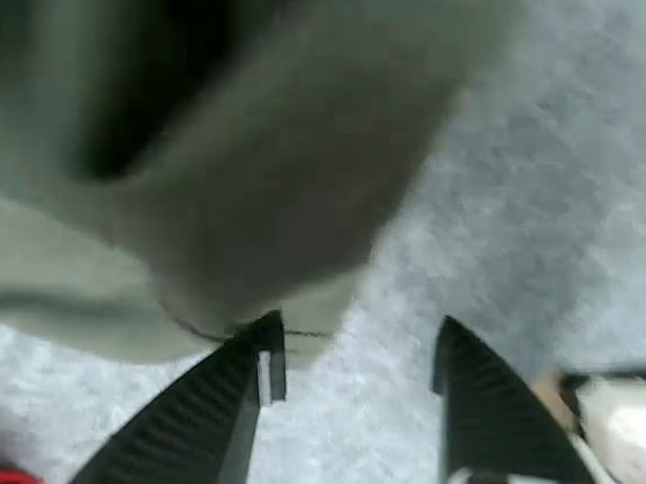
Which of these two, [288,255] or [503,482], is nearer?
[503,482]

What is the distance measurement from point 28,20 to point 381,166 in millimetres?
89

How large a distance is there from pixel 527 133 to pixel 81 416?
0.164m

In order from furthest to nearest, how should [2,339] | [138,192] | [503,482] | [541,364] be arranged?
[541,364], [2,339], [138,192], [503,482]

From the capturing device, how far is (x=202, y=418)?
3.74 inches

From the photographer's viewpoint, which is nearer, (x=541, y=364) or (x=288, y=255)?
(x=288, y=255)

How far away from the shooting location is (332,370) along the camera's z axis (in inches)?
6.76

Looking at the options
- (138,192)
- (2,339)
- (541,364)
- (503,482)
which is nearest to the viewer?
(503,482)

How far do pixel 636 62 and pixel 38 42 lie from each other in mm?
147

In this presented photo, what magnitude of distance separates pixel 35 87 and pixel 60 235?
38 millimetres

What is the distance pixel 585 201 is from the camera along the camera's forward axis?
15.5 centimetres

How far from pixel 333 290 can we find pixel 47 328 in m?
0.086

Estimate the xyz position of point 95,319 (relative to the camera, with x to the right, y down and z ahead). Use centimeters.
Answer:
(-6.9, 2.3, 15.7)

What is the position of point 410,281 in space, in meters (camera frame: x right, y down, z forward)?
(0.027, 0.012, 0.161)

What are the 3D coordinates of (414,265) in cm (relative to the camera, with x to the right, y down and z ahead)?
(2.8, 0.7, 15.9)

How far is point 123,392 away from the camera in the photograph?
16.9 centimetres

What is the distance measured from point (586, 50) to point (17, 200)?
150 millimetres

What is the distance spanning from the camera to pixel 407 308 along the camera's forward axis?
16.5 cm

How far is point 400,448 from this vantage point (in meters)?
0.188

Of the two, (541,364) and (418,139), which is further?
(541,364)

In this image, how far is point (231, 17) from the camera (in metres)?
0.116

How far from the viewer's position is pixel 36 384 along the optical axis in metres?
0.165

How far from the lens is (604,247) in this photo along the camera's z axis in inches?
6.37
